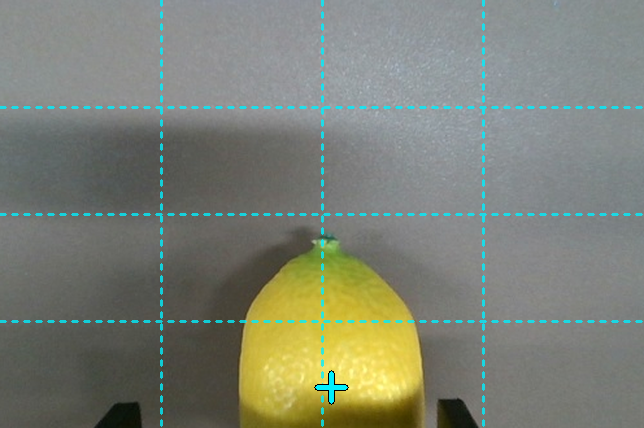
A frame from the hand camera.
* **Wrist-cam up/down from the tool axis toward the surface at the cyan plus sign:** up
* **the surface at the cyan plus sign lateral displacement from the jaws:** 1.3cm right
